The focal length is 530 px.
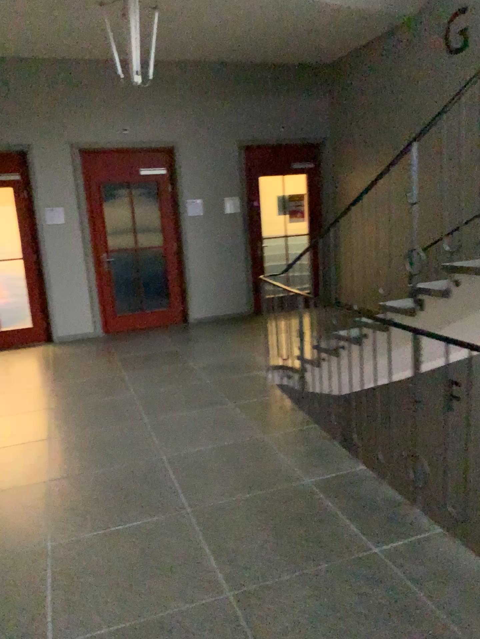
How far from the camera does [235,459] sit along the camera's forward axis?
3285 mm

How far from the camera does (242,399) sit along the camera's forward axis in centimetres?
433

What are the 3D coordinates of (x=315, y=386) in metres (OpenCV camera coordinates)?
(0.61, 0.60, 4.30)

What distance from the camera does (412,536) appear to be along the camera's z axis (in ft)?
7.87

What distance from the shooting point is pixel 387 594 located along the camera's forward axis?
81.8 inches

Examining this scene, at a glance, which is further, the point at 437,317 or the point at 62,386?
the point at 62,386

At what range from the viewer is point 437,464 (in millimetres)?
2492

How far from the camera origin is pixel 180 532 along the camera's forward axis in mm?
2566

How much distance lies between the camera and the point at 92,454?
3.48 m

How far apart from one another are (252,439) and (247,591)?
1453 millimetres

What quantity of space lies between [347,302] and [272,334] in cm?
72

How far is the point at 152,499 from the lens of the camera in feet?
9.43

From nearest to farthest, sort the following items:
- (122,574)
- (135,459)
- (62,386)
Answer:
(122,574)
(135,459)
(62,386)

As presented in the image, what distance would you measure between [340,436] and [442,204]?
5.23 ft

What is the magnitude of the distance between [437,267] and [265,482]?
1671mm

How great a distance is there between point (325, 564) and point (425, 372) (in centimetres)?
98

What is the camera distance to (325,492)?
285 centimetres

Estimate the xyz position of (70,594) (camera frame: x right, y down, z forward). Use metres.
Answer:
(-0.69, 1.16, 2.19)

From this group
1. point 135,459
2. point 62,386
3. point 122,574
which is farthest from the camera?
point 62,386

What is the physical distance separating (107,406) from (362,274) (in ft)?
7.47

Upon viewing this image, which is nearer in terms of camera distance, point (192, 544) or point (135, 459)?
point (192, 544)

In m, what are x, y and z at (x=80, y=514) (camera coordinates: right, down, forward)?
(-0.83, 1.05, 2.78)

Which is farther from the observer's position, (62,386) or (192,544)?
(62,386)
